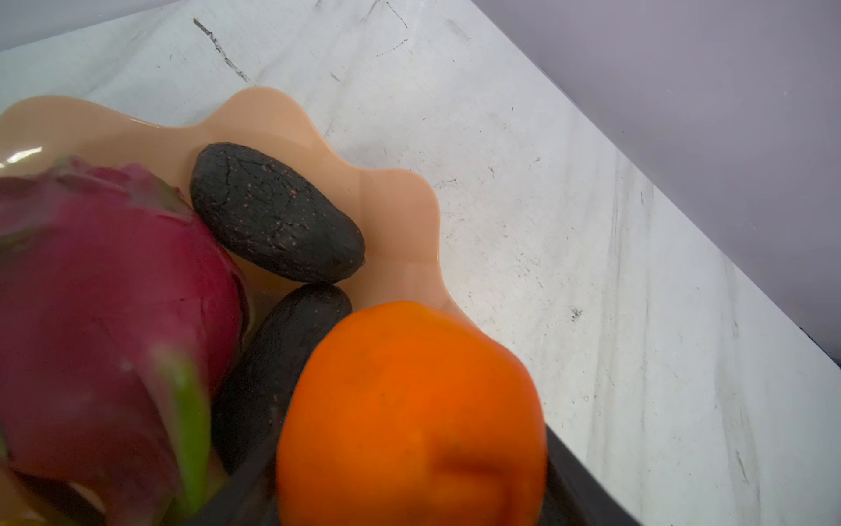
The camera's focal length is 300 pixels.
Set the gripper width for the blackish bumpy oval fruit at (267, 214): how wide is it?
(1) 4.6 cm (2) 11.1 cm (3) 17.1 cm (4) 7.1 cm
(1)
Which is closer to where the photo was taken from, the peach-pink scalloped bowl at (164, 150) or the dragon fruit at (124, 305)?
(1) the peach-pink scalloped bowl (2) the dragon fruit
(2)
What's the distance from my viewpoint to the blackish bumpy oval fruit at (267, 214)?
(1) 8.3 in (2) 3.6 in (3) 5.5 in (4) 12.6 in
(3)
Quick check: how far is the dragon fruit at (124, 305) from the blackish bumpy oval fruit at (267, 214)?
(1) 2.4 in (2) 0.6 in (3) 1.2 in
(1)
